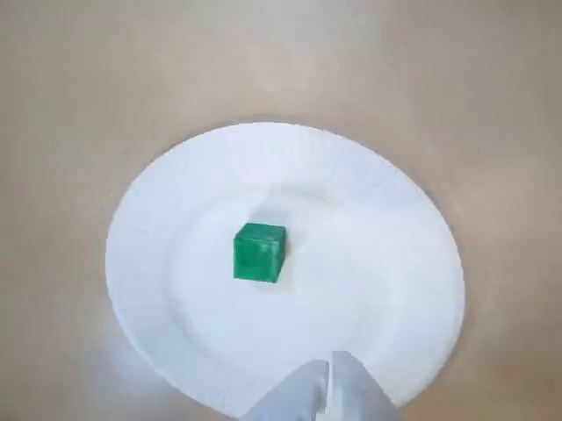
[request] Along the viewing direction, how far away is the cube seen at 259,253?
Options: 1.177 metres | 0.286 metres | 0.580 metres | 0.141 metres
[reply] 0.141 metres
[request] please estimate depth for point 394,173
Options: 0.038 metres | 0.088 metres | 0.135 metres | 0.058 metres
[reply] 0.135 metres
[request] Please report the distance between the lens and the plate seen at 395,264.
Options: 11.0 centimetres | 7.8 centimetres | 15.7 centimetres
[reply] 15.7 centimetres
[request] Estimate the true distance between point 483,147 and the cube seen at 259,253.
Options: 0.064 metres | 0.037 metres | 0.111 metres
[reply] 0.111 metres
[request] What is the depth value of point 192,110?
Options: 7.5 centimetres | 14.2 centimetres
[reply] 14.2 centimetres
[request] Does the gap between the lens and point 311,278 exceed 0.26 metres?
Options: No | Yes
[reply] No
